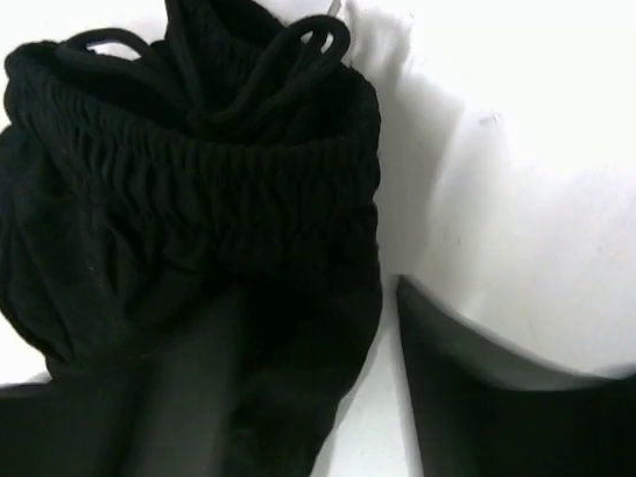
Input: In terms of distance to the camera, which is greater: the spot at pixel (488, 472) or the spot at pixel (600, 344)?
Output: spot at pixel (600, 344)
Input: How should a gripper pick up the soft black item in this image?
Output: It should pinch a fold of the gathered edge and lift slowly, avoiding snagging the loose cord.
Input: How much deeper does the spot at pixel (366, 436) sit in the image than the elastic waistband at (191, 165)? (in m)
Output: 0.119
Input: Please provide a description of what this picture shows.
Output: A black fabric garment with a gathered elastic waistband and a looped drawstring lies on a white surface, with blurry dark gripper fingers at the bottom.
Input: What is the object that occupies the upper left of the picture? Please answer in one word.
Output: Garment
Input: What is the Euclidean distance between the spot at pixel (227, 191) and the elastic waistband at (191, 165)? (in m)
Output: 0.012
